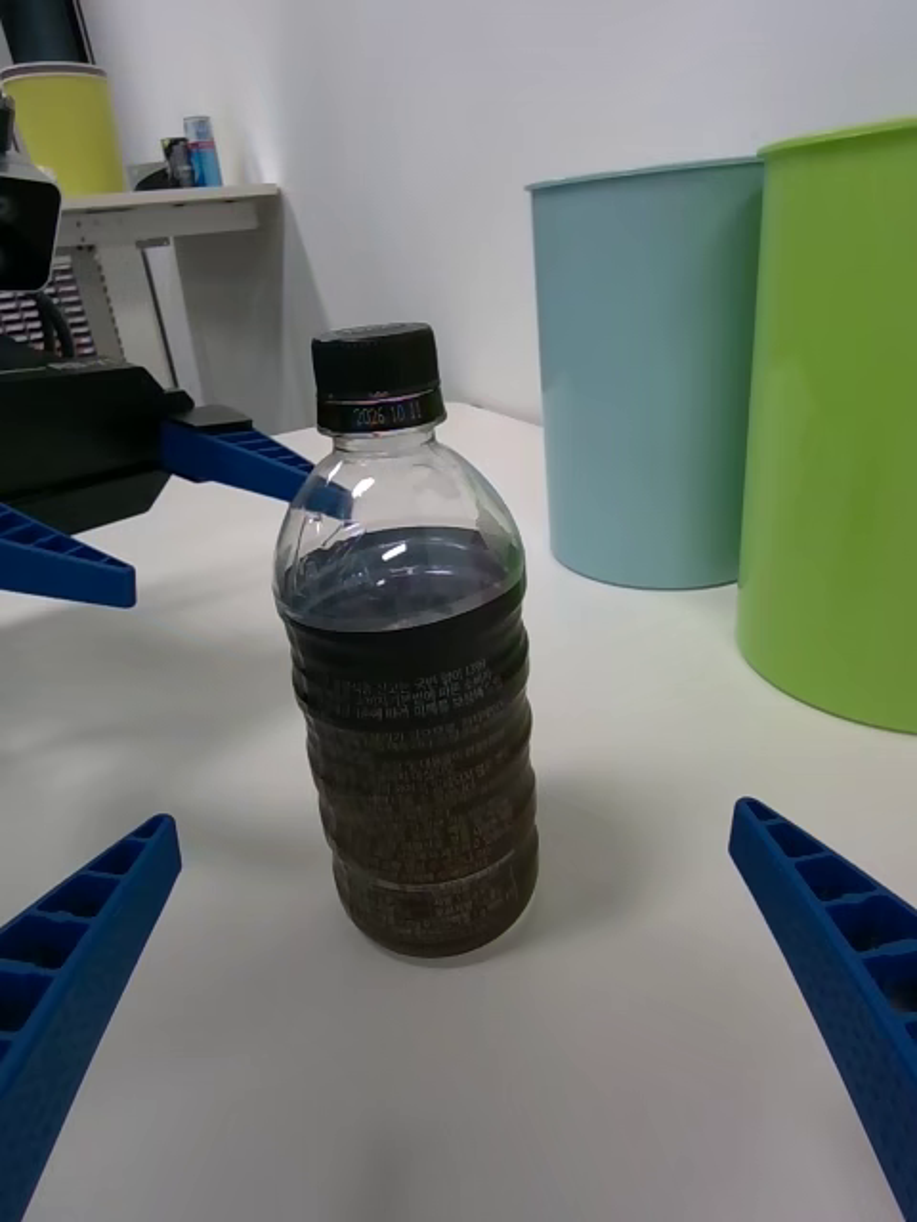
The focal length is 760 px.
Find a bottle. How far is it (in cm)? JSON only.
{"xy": [409, 659], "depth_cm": 18.2}
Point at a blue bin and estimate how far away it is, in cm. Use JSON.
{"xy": [639, 375], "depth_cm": 38.9}
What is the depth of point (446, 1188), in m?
0.176
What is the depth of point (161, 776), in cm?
33.0
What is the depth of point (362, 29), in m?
0.935
